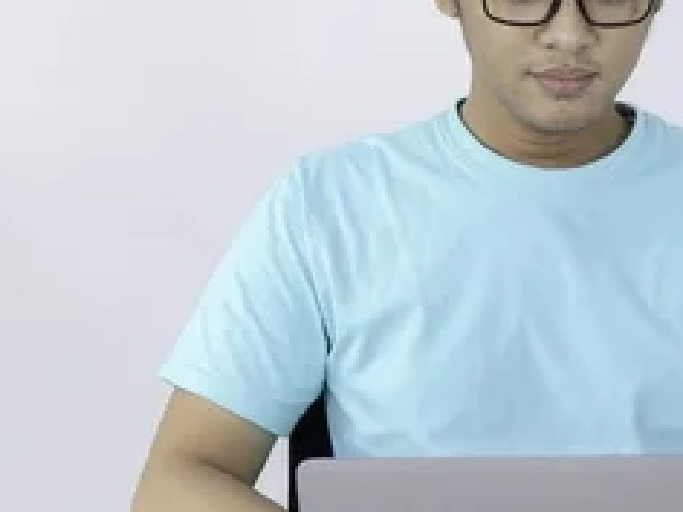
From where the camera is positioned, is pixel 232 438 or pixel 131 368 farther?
pixel 131 368

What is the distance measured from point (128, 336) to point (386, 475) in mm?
1726

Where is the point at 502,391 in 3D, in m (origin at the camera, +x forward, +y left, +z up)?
(1.75, -0.15, -0.13)

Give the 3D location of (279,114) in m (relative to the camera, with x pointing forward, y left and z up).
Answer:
(2.67, 0.09, 0.20)

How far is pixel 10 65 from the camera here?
2.69 m

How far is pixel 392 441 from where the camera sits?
176 centimetres

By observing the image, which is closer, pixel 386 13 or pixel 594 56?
pixel 594 56

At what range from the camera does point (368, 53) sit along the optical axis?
265cm

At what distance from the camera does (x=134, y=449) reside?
2774 millimetres

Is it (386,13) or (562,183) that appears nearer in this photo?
(562,183)

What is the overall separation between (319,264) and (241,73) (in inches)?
37.2

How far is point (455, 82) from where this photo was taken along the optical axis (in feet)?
8.67

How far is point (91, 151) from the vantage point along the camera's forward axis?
2707mm

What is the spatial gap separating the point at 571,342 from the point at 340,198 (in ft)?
0.87

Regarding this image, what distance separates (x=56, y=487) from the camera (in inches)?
110

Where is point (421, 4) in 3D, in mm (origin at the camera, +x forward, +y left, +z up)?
(2628, -113, 359)

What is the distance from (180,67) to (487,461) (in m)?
1.70

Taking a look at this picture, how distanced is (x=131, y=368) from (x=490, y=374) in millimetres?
1102

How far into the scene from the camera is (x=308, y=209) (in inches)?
70.6

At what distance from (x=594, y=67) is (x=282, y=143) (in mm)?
1092

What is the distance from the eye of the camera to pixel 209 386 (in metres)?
1.72
